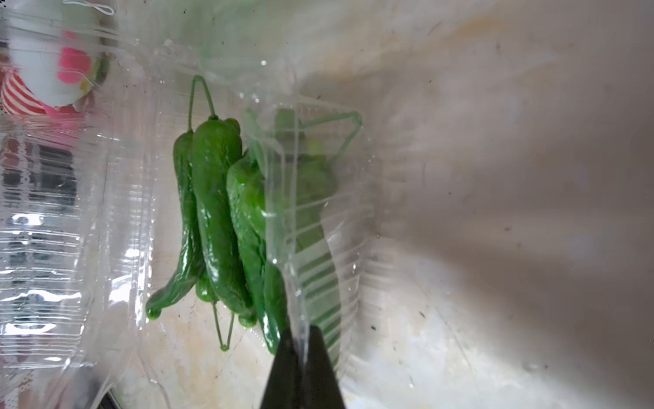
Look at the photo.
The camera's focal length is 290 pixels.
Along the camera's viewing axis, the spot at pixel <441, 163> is 0.12m out.
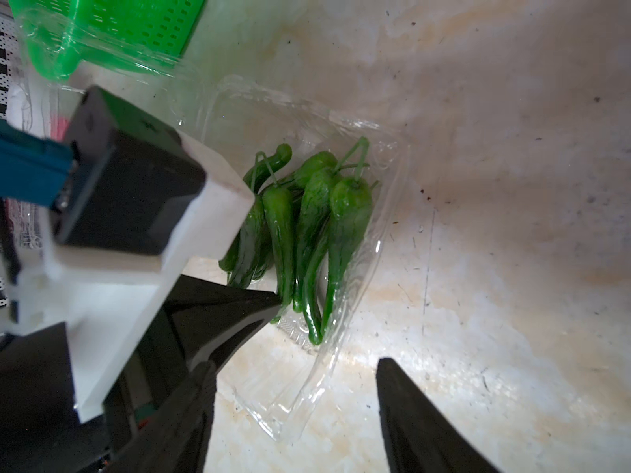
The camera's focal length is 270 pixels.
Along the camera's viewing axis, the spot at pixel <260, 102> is 0.22m out.
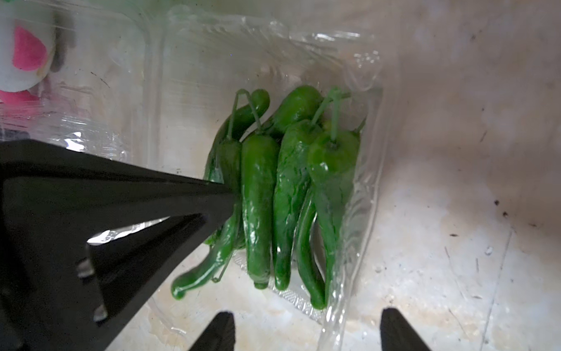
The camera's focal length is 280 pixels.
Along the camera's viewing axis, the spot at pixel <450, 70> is 0.12m out.
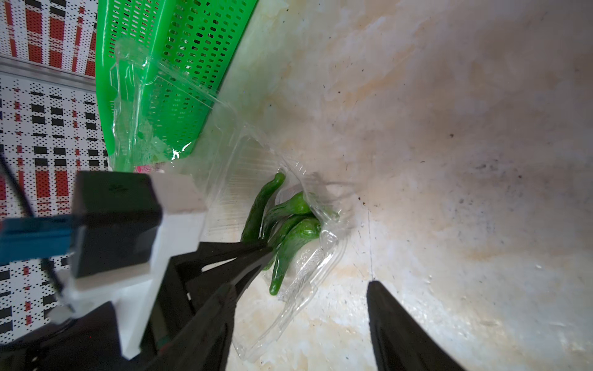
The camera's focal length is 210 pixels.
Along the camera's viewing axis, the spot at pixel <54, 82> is 0.60m out.
